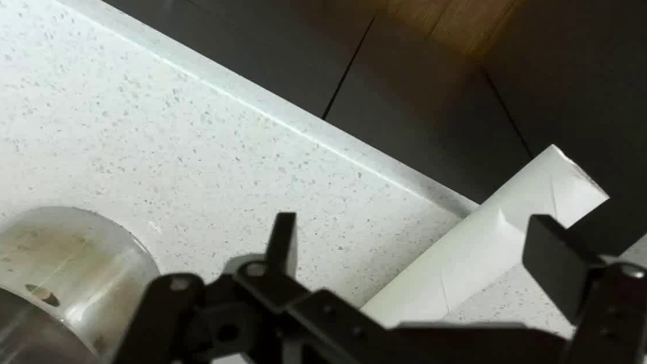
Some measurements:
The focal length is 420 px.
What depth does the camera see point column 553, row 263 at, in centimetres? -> It's 14 cm away.
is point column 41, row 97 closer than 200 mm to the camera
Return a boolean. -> false
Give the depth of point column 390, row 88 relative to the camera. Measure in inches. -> Around 23 in.
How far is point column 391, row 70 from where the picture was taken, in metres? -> About 0.66 m.
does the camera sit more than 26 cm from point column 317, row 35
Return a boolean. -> true
